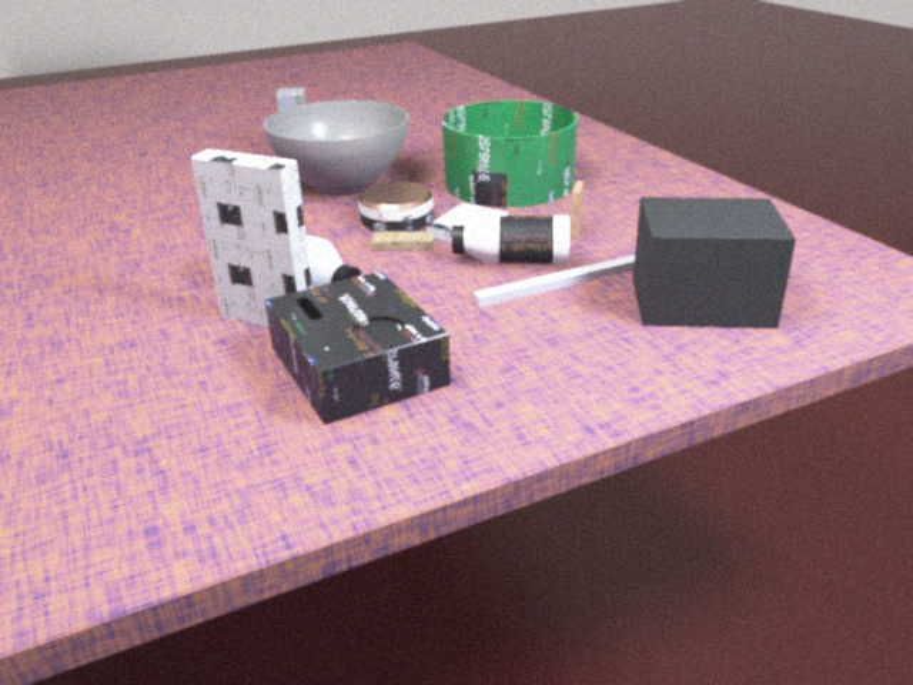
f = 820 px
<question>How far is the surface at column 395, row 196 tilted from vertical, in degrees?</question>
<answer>around 90°</answer>
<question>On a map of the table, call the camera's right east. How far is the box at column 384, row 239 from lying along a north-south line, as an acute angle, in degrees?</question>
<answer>around 87°</answer>
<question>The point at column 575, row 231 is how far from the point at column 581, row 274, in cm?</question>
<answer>around 10.5 cm</answer>
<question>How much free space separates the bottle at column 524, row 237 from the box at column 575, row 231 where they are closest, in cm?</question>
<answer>around 3.4 cm</answer>
